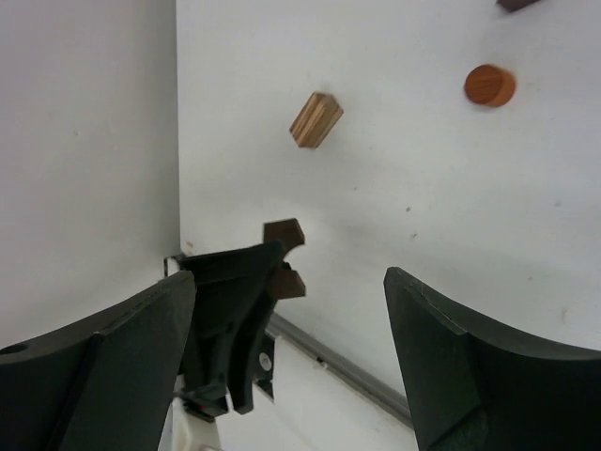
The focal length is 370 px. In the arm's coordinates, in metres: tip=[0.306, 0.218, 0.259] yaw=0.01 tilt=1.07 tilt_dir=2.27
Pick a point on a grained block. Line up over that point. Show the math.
Grained block: pixel (322, 112)
Spot straight below the gripper: (511, 225)
Error right in the picture ~ -0.185 m
Error up in the picture ~ 0.110 m
Picture right, in the arm's axes = (cos(yaw), sin(yaw)) = (cos(0.01), sin(0.01)) = (1.000, 0.010)
Picture up, in the arm's axes = (-sin(yaw), cos(yaw)) = (-0.010, 1.000)
Move = error right * picture right + error up * picture up = -0.185 * (1.000, 0.010) + 0.110 * (-0.010, 1.000) = (-0.186, 0.108) m
New position = tip + move = (0.306, 0.218) + (-0.186, 0.108) = (0.120, 0.326) m
Length of the move = sqrt((-0.186)**2 + 0.108**2) = 0.215 m
Lined up already (within 0.02 m)? 0.215 >= 0.02, so no
